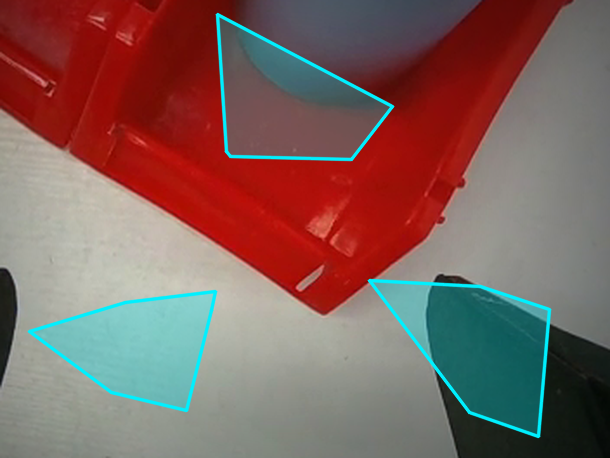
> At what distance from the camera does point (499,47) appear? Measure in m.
Roughly 0.234 m
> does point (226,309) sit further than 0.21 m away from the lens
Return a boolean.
True
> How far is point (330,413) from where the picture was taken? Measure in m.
Roughly 0.304 m
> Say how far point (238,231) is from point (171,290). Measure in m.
Roughly 0.054 m
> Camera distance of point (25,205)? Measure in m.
Roughly 0.278 m
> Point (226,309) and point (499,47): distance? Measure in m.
Roughly 0.151 m
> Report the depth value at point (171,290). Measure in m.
Roughly 0.290 m
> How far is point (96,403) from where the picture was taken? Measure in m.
Roughly 0.286 m
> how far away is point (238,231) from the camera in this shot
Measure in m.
Roughly 0.256 m
